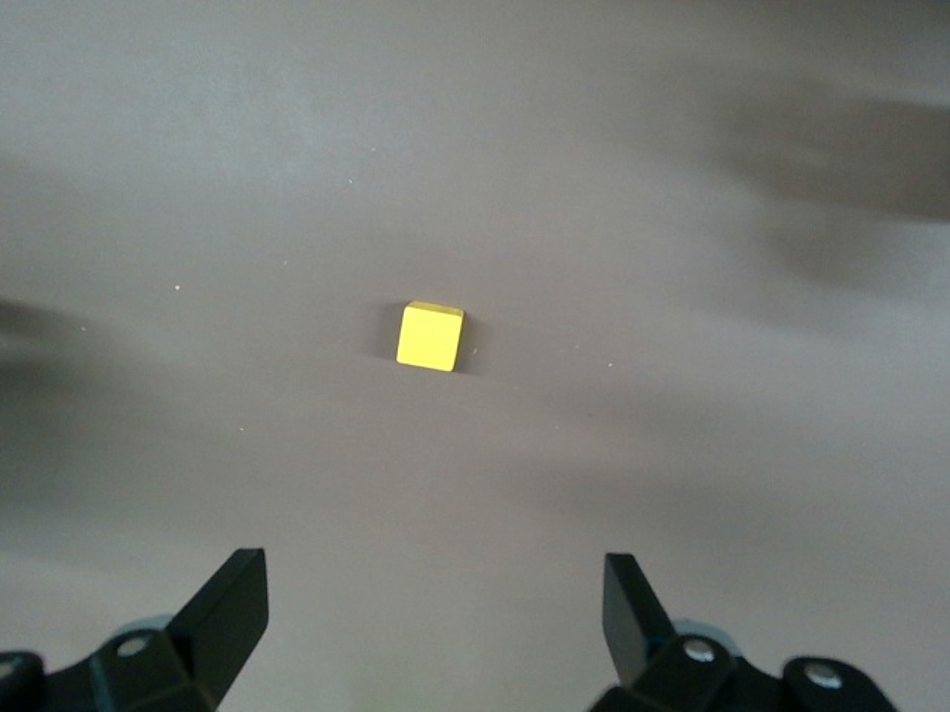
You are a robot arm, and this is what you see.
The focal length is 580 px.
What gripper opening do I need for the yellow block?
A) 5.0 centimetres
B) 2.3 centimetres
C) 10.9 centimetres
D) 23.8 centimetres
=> A) 5.0 centimetres
